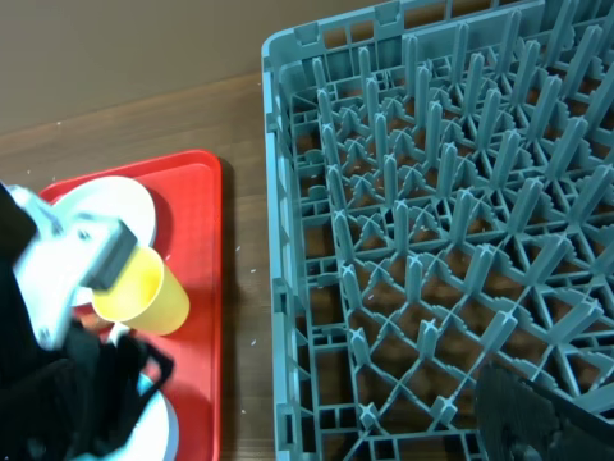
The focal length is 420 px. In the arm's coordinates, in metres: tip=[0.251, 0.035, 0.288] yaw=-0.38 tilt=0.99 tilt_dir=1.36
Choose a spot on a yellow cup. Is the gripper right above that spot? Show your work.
Yellow cup: pixel (151, 318)
Where the gripper would land: (362, 452)
Offset right in the picture ~ -0.182 m
Offset up in the picture ~ 0.109 m
Picture right, in the arm's axes = (cos(yaw), sin(yaw)) = (cos(-0.38), sin(-0.38)) = (0.929, -0.371)
Picture up, in the arm's axes = (-sin(yaw), cos(yaw)) = (0.371, 0.929)
Move = offset right * picture right + offset up * picture up = -0.182 * (0.929, -0.371) + 0.109 * (0.371, 0.929) = (-0.129, 0.169) m
Goal = tip + move = (0.251, 0.035) + (-0.129, 0.169) = (0.122, 0.204) m
Length of the move = sqrt((-0.129)**2 + 0.169**2) = 0.213 m
Lined up (within 0.02 m)? 0.213 >= 0.02, so no
